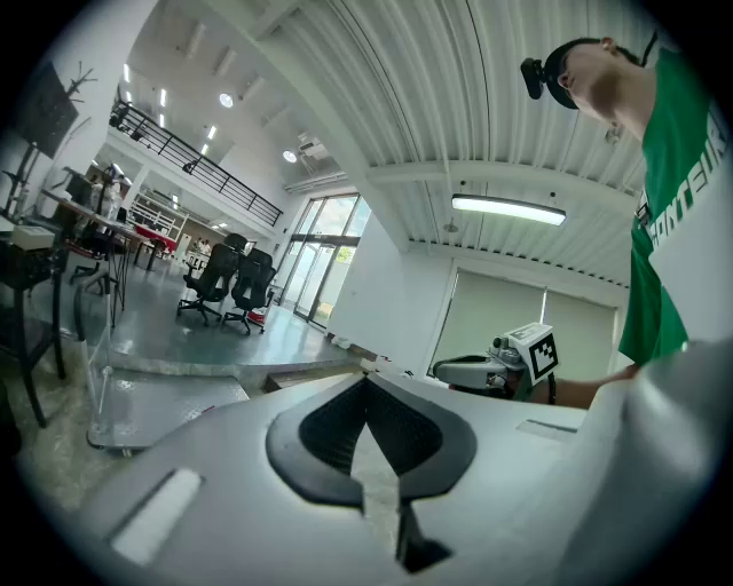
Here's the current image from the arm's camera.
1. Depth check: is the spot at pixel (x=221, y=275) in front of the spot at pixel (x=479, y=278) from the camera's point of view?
yes
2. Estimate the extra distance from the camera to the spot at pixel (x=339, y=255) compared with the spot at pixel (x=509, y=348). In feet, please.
15.3 ft
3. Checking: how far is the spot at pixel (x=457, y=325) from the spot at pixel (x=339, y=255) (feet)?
11.6 ft
